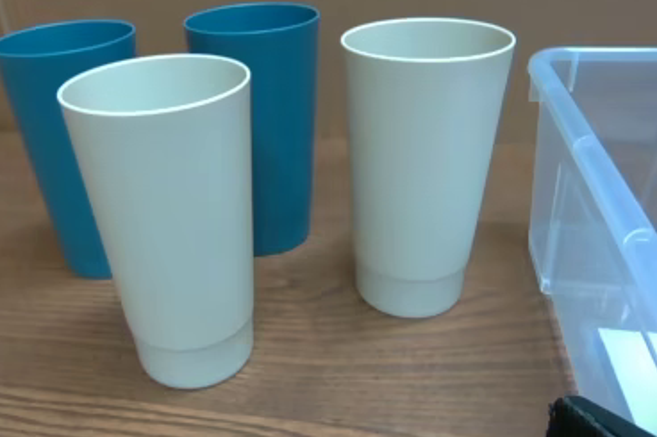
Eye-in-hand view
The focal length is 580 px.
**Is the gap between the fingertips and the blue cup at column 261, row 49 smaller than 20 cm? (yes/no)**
No.

